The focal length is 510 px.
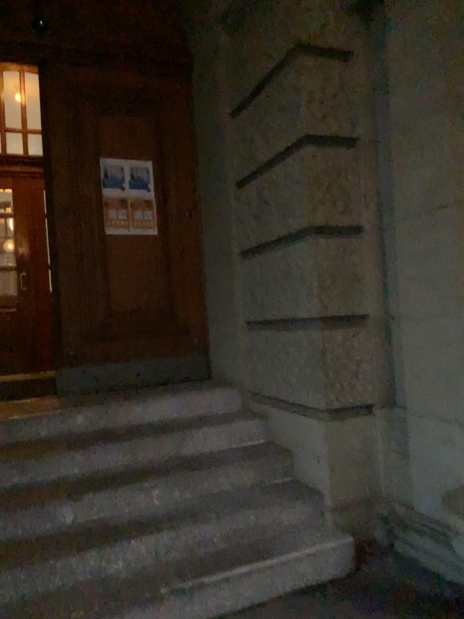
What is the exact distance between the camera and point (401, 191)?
8.67ft

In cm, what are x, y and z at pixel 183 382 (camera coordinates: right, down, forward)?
(-38, 64, 417)

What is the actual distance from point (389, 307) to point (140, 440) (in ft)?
5.60

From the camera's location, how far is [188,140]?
432cm

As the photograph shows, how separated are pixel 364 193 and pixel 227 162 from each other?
1239 mm

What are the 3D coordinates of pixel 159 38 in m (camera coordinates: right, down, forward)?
(-0.59, -2.19, 4.25)

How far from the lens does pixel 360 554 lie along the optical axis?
269cm

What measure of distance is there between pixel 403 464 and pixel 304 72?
90.1 inches

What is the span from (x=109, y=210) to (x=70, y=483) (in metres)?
2.15

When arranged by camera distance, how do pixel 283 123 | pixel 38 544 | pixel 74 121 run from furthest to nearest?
pixel 74 121 → pixel 283 123 → pixel 38 544

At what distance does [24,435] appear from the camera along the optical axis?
308 cm

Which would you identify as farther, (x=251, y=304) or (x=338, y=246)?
(x=251, y=304)

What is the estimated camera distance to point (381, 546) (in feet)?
8.89

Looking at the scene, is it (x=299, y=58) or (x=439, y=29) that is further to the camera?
(x=299, y=58)

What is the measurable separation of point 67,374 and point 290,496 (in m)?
1.92

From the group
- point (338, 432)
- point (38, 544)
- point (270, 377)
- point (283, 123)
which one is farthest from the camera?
point (270, 377)

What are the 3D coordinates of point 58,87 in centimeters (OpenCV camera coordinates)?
(-134, -166, 395)

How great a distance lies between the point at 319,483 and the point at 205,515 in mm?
670

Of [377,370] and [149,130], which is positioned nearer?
[377,370]

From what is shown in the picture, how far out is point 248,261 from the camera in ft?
11.7

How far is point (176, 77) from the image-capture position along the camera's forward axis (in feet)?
14.3

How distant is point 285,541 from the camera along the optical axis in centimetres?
261

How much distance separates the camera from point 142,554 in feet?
7.93
